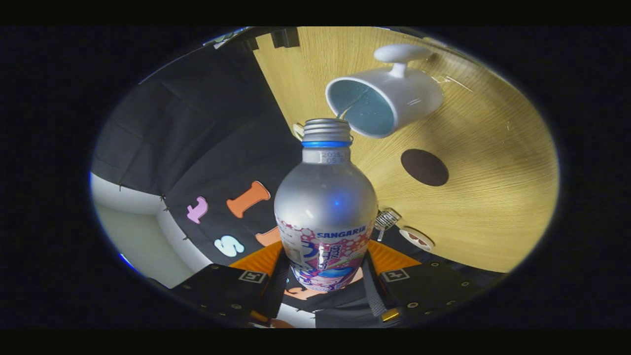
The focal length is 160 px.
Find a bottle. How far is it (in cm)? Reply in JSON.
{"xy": [325, 201], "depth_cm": 7.2}
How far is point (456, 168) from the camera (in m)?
0.127
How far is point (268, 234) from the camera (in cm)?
75.5
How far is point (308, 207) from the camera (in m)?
0.073
